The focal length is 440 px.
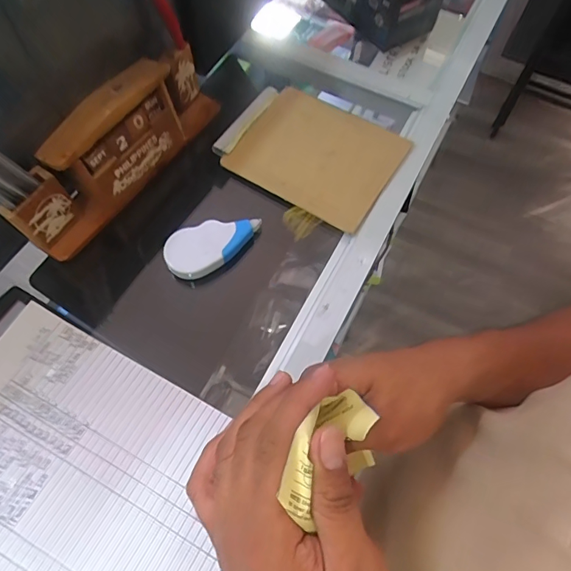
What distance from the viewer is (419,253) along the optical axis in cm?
157.5

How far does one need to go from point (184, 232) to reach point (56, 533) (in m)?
0.247

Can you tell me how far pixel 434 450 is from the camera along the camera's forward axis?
0.302m

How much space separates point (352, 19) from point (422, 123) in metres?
0.176

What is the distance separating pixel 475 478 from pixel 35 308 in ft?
1.123

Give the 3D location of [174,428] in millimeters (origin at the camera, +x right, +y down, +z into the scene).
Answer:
(-85, 109, 335)

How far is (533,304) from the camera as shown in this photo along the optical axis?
1538mm

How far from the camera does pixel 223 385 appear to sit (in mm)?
585

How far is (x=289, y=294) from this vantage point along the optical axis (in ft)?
2.019

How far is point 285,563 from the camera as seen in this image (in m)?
0.188

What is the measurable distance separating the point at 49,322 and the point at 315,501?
0.272 metres

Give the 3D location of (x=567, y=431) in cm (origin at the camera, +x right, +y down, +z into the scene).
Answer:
(14.2, 7.4, 22.2)

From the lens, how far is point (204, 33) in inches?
29.37

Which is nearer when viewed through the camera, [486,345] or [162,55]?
[486,345]

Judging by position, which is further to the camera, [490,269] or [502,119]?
[502,119]

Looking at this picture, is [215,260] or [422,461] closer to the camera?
[422,461]

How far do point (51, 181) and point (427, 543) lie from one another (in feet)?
1.230

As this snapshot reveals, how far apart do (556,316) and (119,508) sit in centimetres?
36.9

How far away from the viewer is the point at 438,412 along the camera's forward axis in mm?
261

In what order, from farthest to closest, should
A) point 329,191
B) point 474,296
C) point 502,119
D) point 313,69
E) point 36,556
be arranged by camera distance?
1. point 502,119
2. point 474,296
3. point 313,69
4. point 329,191
5. point 36,556

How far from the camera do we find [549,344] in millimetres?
323

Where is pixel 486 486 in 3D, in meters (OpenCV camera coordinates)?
(0.110, 0.110, 0.241)

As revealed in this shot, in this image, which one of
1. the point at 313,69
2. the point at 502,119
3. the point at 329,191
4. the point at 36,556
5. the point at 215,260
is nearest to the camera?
the point at 36,556
